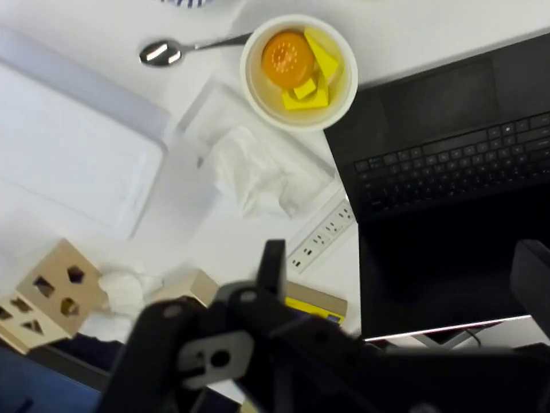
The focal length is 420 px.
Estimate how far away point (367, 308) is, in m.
0.58
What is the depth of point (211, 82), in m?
0.61
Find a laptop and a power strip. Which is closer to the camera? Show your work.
Laptop: pixel (450, 139), depth ≈ 61.8 cm
Power strip: pixel (337, 221), depth ≈ 73.3 cm
Compare the depths: 61.8 < 73.3
Closer: laptop
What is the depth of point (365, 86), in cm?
59.6
